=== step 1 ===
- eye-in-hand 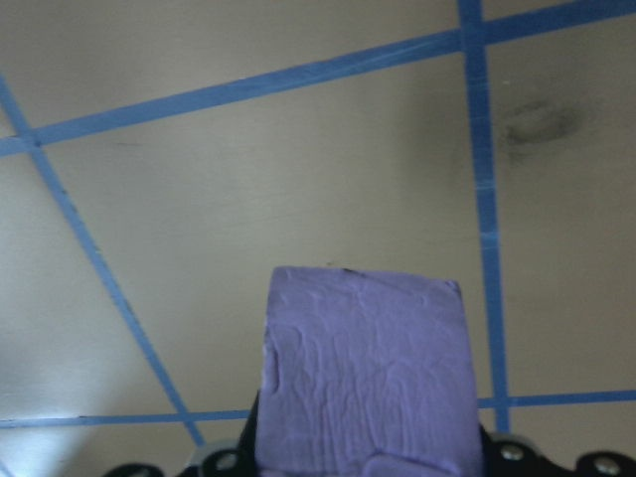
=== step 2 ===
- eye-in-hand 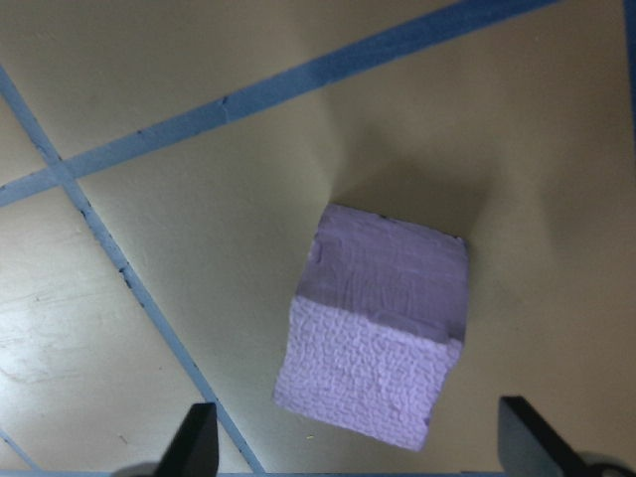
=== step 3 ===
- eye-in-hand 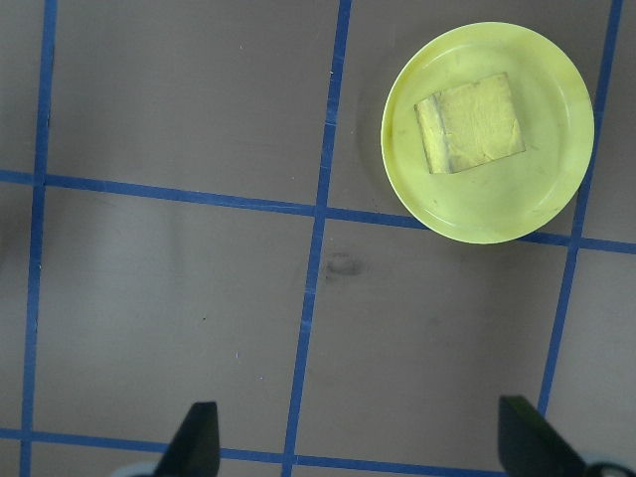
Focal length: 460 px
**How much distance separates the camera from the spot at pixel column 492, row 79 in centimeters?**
34.1

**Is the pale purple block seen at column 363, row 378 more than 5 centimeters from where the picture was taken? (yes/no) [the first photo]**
Yes

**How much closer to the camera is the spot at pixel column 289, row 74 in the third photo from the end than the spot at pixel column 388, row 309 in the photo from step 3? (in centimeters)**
19.7

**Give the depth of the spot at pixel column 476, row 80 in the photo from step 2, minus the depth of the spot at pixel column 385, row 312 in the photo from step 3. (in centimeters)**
-27.2

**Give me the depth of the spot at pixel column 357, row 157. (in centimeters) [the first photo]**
24.4

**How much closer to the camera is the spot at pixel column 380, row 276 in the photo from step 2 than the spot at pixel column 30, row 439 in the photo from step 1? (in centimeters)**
27.6

